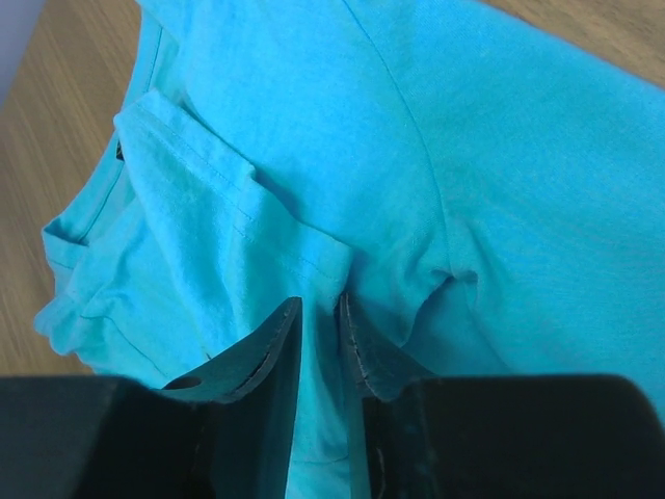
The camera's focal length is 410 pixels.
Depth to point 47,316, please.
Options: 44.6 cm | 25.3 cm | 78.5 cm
25.3 cm
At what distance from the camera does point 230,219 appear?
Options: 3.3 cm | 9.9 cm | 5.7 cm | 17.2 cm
17.2 cm
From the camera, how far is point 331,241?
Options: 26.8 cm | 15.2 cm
15.2 cm
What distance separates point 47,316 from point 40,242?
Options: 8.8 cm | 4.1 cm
8.8 cm
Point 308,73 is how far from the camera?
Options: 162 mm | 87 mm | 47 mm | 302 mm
162 mm
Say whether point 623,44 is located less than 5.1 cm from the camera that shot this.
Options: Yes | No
No
